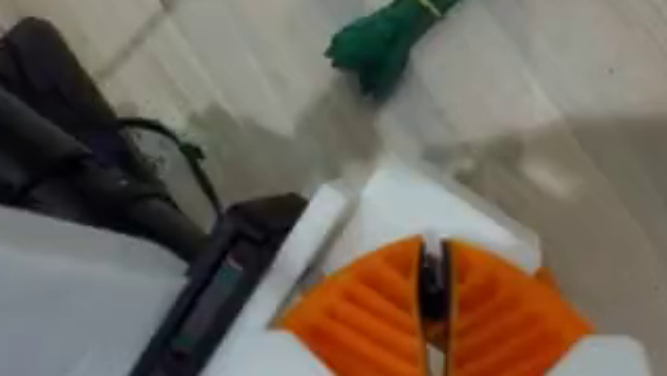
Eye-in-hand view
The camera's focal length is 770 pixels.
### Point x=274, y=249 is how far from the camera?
Around 206 mm.

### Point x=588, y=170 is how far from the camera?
Around 360 mm.

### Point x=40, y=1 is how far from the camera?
Around 445 mm.

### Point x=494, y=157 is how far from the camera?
Around 374 mm.

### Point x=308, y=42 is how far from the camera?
Around 399 mm.

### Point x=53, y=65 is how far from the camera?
Around 436 mm.

